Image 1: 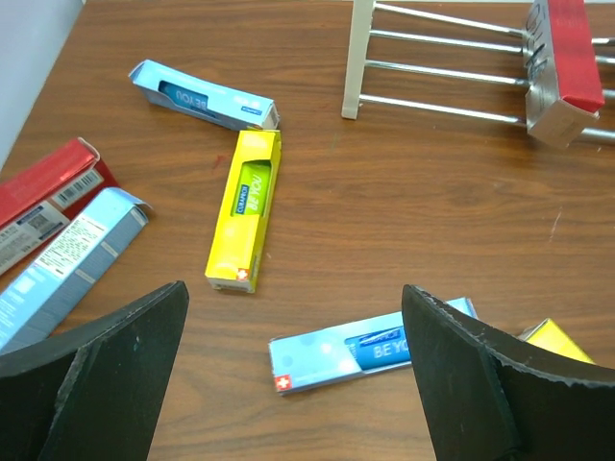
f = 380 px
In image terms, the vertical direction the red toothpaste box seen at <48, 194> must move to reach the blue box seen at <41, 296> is down.
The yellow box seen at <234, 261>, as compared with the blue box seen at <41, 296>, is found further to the right in the image.
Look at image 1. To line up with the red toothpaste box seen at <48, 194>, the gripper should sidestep left.
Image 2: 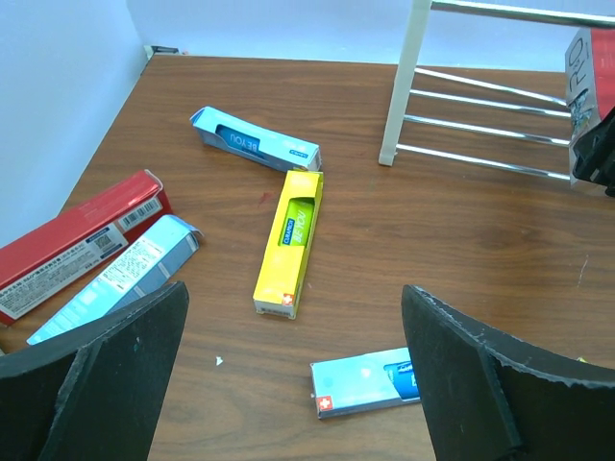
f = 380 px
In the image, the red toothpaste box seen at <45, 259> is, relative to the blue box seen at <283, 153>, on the left.
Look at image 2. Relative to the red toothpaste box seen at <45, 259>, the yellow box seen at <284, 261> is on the right in the image.
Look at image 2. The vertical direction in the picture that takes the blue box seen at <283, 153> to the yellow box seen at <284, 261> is down.
